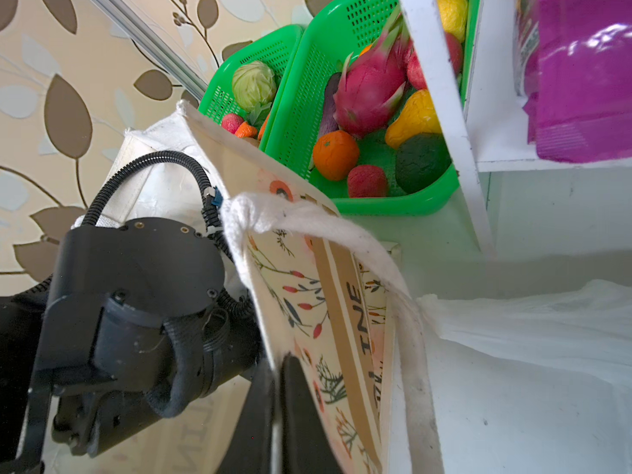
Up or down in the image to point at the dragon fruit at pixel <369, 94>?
Up
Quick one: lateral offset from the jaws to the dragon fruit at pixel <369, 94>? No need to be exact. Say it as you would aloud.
Right: five inches
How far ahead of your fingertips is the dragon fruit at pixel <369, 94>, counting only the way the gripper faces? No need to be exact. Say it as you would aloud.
Thirteen inches
